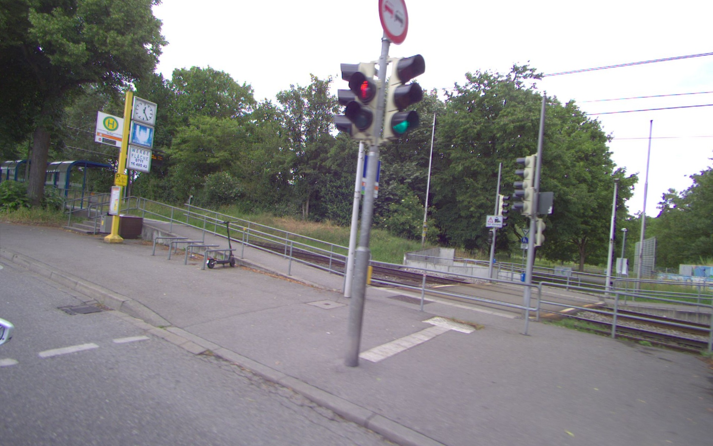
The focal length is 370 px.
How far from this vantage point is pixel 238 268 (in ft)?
34.4

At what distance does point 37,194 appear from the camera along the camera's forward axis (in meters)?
15.9

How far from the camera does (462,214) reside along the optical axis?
22449 millimetres

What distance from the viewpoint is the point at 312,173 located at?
24.8 meters

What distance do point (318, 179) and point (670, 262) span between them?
2529 inches

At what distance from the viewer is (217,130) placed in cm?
3340

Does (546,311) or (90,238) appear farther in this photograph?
(90,238)

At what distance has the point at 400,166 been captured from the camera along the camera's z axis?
2787cm

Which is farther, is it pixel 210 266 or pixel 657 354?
pixel 210 266

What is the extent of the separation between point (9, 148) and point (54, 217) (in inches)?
126

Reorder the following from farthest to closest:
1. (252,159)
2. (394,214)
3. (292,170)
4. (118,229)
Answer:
(252,159) > (292,170) > (394,214) > (118,229)

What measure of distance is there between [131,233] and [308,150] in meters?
13.3

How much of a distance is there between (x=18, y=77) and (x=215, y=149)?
1896cm

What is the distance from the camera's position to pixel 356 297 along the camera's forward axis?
8.59 metres

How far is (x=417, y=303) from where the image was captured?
29.1ft

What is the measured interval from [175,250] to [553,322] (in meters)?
11.1

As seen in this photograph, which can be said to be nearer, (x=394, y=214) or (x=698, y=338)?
(x=698, y=338)

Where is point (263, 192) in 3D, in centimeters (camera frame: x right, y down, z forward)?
(-773, -319, 2982)

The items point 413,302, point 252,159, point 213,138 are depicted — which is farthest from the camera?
point 213,138

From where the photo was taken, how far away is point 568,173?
23.1 meters

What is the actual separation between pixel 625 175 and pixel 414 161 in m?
16.2

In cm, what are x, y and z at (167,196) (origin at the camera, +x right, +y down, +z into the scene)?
(-1921, -354, 3700)

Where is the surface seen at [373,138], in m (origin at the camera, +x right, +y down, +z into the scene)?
(0.16, -0.97, 3.91)
